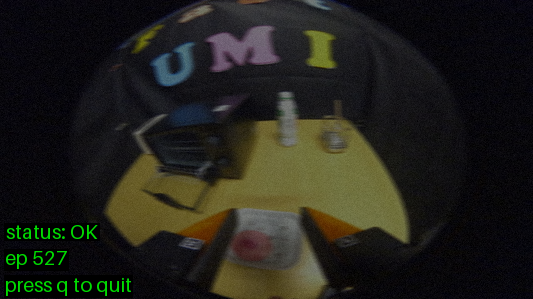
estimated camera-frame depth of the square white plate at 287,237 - 22 centimetres
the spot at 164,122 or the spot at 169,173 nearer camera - the spot at 164,122
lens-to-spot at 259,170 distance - 39 centimetres
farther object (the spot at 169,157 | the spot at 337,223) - the spot at 169,157
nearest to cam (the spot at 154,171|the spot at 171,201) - the spot at 171,201
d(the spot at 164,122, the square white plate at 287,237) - 47 centimetres
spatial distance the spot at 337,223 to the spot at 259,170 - 31 centimetres
